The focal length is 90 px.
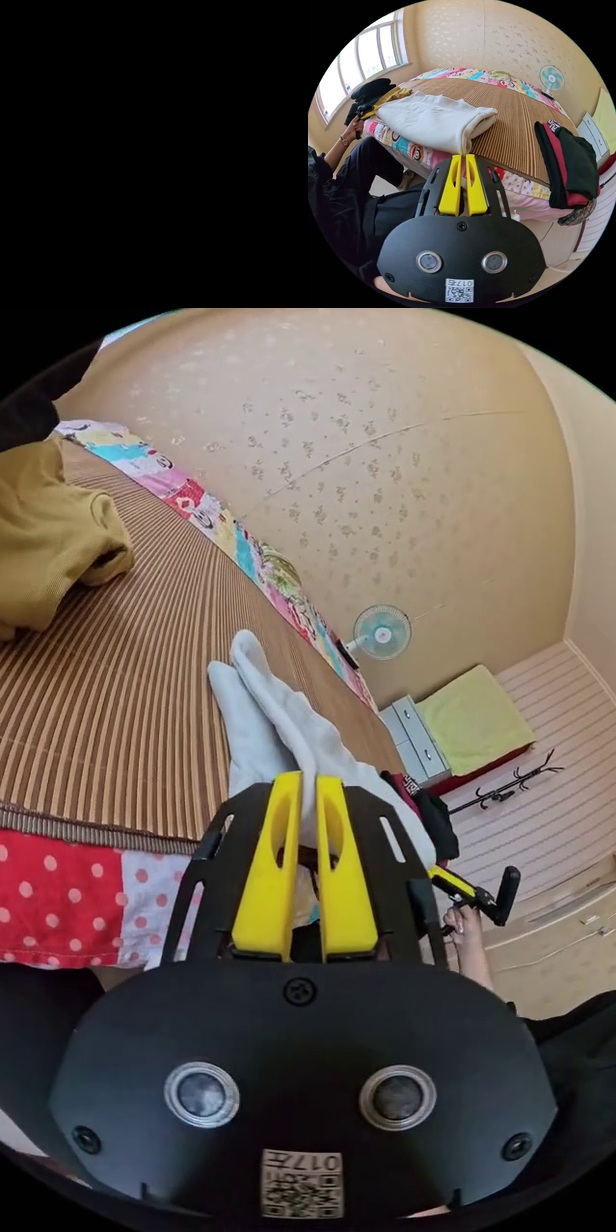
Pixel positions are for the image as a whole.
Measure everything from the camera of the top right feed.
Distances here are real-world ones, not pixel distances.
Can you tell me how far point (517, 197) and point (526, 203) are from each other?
50 mm

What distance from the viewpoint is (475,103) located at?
555 millimetres

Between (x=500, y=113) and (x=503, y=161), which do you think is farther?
(x=500, y=113)

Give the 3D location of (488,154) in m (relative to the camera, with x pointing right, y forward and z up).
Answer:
(0.103, 0.345, 0.013)

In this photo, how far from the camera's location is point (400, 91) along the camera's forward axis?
0.65 meters

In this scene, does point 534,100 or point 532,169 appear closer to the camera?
point 532,169

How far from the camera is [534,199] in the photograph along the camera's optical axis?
0.842 feet

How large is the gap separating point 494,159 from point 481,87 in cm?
84.3

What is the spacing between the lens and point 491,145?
1.207 feet

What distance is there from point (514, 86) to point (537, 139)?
103.8cm

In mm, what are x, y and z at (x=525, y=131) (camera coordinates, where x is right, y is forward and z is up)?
(363, 428, 151)

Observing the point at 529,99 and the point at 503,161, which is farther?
the point at 529,99

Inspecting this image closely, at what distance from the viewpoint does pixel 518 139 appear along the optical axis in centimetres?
39.3

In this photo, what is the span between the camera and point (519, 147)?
0.37 metres

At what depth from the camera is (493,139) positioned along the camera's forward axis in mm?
384

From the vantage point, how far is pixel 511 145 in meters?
0.37

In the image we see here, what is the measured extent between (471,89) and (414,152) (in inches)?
29.96

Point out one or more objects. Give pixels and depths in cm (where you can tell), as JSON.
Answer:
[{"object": "small fan", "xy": [551, 78]}, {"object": "bed", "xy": [513, 127], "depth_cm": 43.3}, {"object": "window", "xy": [369, 54]}, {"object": "white long sleeve", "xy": [433, 120]}]
